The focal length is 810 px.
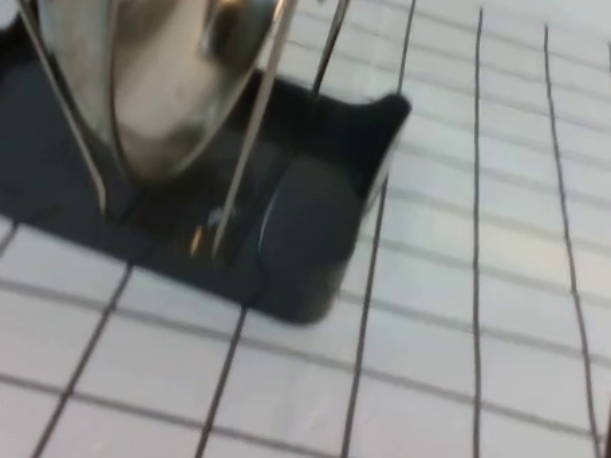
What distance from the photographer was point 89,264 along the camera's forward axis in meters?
0.329

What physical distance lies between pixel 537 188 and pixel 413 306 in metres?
0.130

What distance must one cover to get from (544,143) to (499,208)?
79 millimetres

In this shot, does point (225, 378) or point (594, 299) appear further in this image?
point (594, 299)

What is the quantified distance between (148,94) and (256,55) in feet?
0.239

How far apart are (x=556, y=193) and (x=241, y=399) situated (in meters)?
0.226

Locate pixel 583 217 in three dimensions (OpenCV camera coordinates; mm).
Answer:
(147, -6, 425)

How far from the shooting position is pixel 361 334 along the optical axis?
13.09 inches

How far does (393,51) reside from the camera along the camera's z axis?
51.2 centimetres

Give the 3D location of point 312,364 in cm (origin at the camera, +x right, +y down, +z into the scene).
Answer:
(0.3, 5.3, 31.6)

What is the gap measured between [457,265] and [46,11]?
8.39 inches

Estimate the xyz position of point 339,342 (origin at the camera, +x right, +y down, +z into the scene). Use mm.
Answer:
(14, 46, 327)

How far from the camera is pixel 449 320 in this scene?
34.9 centimetres

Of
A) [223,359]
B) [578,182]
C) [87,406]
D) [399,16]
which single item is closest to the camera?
[87,406]

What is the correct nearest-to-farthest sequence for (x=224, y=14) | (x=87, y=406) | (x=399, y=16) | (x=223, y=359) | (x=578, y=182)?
(x=87, y=406) → (x=223, y=359) → (x=224, y=14) → (x=578, y=182) → (x=399, y=16)

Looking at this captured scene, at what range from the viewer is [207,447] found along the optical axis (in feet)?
0.922

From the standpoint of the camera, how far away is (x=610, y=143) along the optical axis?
48.5cm

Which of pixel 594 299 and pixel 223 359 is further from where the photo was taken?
pixel 594 299

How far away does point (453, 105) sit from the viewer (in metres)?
0.480

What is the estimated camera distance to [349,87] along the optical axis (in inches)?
18.59

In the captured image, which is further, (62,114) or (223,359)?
(62,114)

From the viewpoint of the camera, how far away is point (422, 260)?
1.226 feet

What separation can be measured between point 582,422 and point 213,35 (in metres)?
0.227
